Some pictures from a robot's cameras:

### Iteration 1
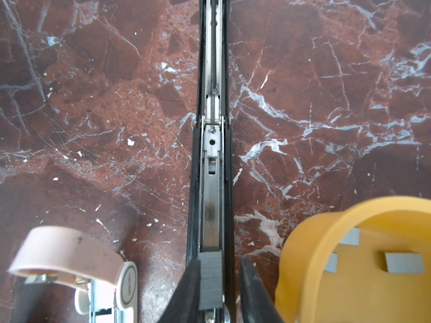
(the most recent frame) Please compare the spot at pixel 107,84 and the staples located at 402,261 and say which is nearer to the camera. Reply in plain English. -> The staples located at 402,261 is nearer the lens.
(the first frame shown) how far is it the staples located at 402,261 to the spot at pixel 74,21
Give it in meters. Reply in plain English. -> I get 0.337 m.

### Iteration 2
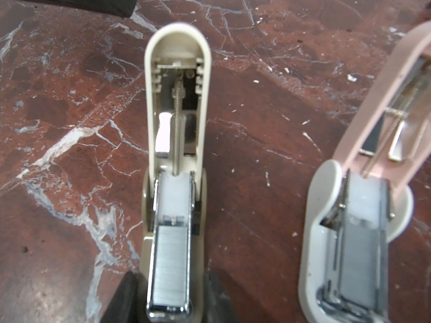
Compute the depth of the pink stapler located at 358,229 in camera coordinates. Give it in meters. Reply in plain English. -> Depth: 0.105 m.
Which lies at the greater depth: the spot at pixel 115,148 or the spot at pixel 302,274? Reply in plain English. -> The spot at pixel 115,148 lies farther out.
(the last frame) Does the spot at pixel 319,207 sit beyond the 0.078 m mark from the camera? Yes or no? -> yes
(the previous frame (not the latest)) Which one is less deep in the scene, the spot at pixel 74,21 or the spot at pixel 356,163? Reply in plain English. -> The spot at pixel 356,163 sits closer.
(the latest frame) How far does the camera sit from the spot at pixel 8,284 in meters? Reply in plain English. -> 0.088 m.
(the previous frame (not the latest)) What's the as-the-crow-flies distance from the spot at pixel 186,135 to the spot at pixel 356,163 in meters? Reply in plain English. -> Estimated: 0.145 m.
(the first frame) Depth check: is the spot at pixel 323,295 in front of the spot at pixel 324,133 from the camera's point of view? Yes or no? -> yes
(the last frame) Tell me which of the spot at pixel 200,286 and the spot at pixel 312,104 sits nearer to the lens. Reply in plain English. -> Pretty sure it's the spot at pixel 200,286.
